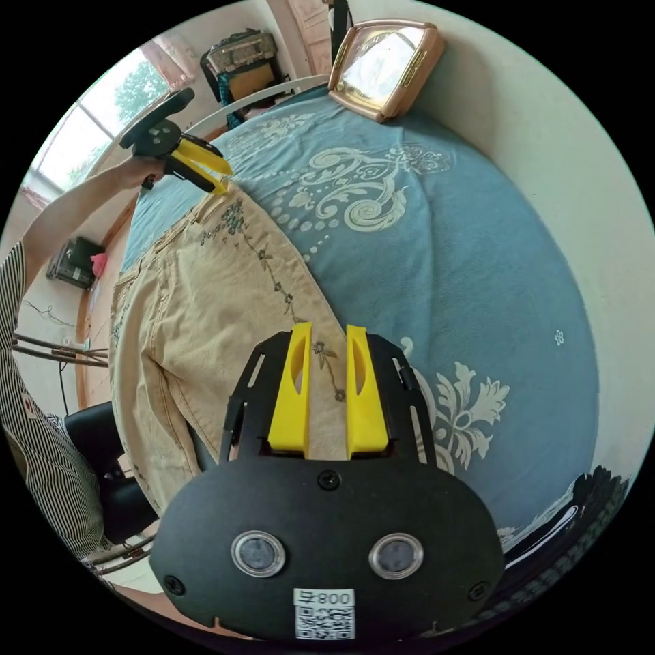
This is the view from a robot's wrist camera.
How far is the surface at (445, 391) from me, looking through this camera? Roughly is fine.
23 centimeters.
How far is the surface at (175, 276) from me, looking through this camera? Roughly is fine.
34 centimeters.
How far is the surface at (289, 282) from me, looking through this camera? Roughly is fine.
28 centimeters.
How far is the surface at (496, 257) from me, looking through this camera? Roughly is fine.
24 centimeters.
How far is the surface at (333, 203) from me, looking through this camera? Roughly is fine.
31 centimeters.
